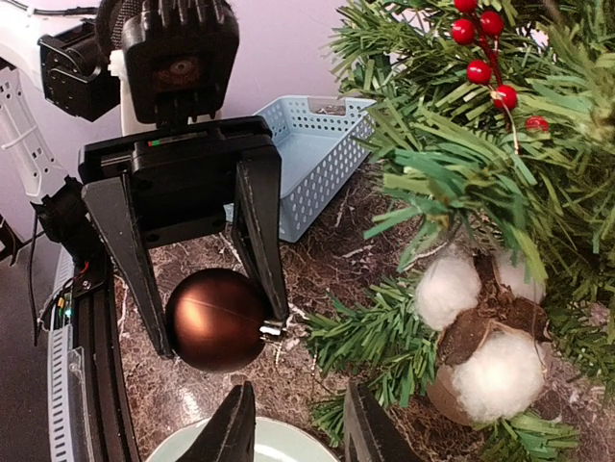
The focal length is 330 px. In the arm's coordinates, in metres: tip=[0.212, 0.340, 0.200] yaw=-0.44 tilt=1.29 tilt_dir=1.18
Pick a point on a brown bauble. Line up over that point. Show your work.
Brown bauble: at (217, 320)
Where the gripper would land: (321, 437)
Gap right in the image ≈ -0.034 m
Gap up in the image ≈ 0.035 m
Image right, in the arm's axes = (cos(yaw), sin(yaw)) = (cos(-0.44), sin(-0.44)) = (0.905, -0.426)
Image up, in the arm's axes = (-sin(yaw), cos(yaw)) = (0.426, 0.905)
Move = gap right × image right + gap up × image up = -0.034 × (0.905, -0.426) + 0.035 × (0.426, 0.905) = (-0.016, 0.046) m
New position = tip + move = (0.212, 0.340) + (-0.016, 0.046) = (0.196, 0.386) m
Distance to move = √((-0.016)² + 0.046²) = 0.049 m
Lined up to begin with (within 0.02 m)? 0.049 ≥ 0.02, so no
